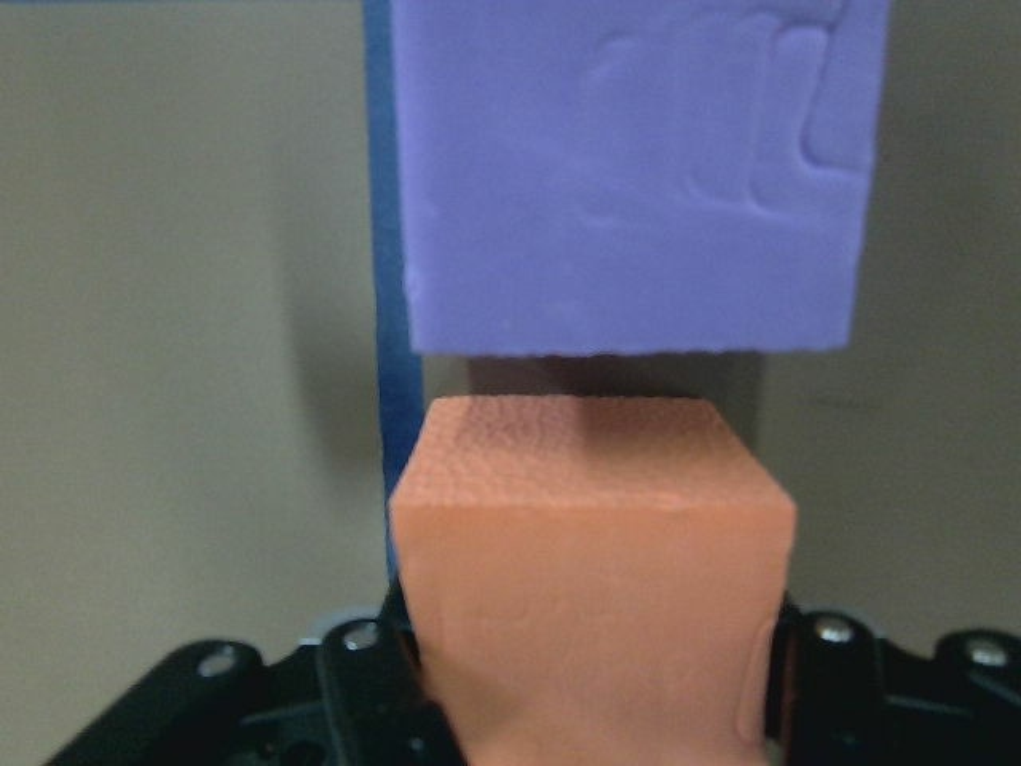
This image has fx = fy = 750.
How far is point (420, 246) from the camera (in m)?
0.097
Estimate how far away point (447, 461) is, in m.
0.120
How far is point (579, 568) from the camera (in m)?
0.107
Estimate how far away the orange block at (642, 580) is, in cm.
10.8
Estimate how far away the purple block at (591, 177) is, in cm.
9.4
